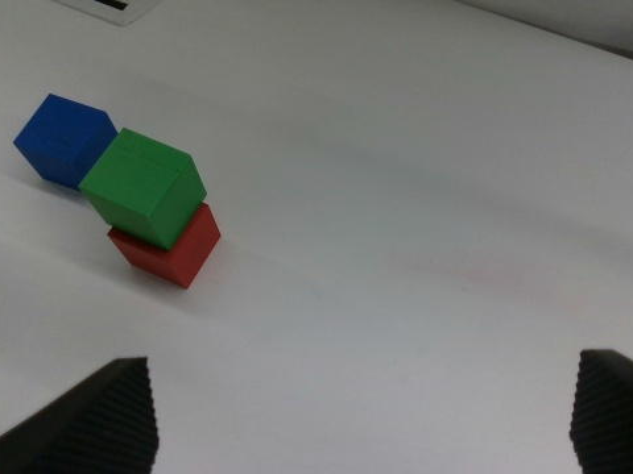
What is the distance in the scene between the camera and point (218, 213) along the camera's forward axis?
1.573 feet

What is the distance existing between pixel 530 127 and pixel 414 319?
20.7 centimetres

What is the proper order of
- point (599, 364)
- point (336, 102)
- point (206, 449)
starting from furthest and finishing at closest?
1. point (336, 102)
2. point (206, 449)
3. point (599, 364)

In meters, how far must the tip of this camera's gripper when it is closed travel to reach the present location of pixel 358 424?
0.30

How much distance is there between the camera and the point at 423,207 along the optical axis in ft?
1.56

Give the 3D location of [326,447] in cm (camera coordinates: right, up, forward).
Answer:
(0.7, -13.9, 39.4)

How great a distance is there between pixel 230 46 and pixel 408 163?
20.9cm

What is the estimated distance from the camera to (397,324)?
0.43 m

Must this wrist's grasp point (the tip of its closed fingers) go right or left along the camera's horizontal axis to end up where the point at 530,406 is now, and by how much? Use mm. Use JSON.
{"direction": "right", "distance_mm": 134}

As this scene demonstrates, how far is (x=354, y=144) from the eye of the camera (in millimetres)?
506

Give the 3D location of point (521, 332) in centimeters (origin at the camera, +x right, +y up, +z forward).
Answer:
(14.7, -6.9, 42.4)

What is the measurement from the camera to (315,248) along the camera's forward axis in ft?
1.52

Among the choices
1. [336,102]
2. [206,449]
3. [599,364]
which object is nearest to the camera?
[599,364]

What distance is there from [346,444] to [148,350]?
15.4 centimetres

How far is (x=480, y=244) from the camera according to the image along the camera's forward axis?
458mm

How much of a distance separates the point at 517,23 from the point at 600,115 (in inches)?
4.91

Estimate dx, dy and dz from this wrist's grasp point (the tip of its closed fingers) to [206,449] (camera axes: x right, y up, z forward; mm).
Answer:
(-84, -108, 278)

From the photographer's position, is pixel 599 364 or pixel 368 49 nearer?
pixel 599 364

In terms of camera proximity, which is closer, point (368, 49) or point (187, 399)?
point (187, 399)

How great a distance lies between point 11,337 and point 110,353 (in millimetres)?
74

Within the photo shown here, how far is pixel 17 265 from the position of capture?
462mm

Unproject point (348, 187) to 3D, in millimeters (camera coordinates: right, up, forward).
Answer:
(26, 40, 486)

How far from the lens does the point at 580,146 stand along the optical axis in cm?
49.8

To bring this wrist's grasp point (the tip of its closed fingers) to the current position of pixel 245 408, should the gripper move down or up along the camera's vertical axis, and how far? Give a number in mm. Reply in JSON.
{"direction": "down", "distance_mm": 85}

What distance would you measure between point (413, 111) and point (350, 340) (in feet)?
0.71

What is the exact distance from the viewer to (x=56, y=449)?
85 millimetres

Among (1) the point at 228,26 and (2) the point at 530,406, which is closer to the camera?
(2) the point at 530,406
